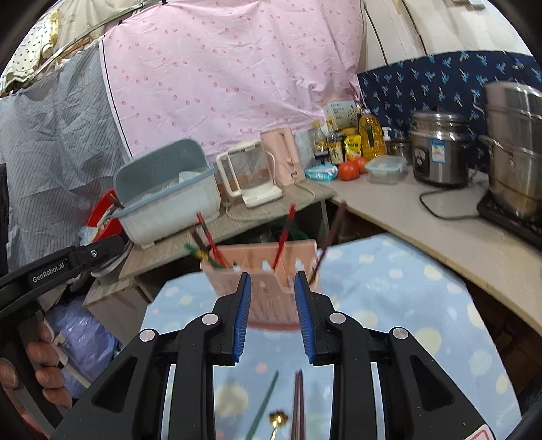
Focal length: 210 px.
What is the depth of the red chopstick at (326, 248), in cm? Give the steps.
True size ≈ 12.5 cm
Edges: (313, 281), (345, 201)
Size in pixels = √((345 − 313)² + (281 − 201)²) = 86 px
Depth = focal length × true size ÷ size in pixels = 210 × 12.5 ÷ 86 = 30.5 cm
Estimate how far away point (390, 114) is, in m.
0.91
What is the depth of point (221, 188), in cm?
79.1
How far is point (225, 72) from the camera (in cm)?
74.2
